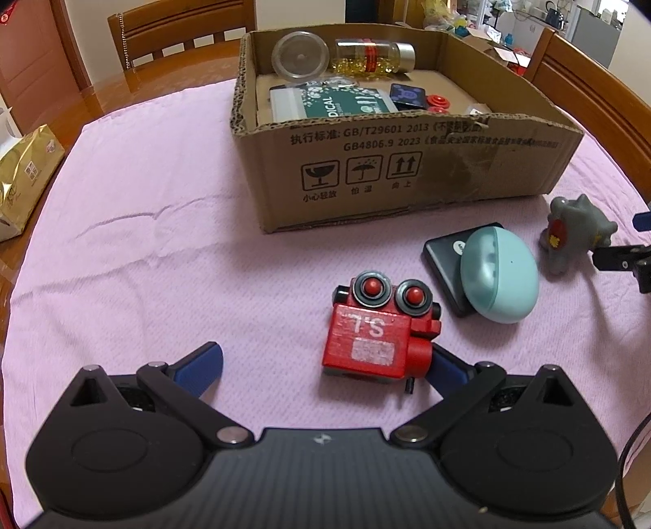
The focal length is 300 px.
the spot at pixel (258, 239) distance from viewpoint - 7.3 in
the spot at pixel (350, 462) distance from viewpoint - 2.0 in
the spot at pixel (403, 384) distance from viewpoint - 5.6 in
the spot at pixel (151, 108) distance from viewpoint - 11.4 in
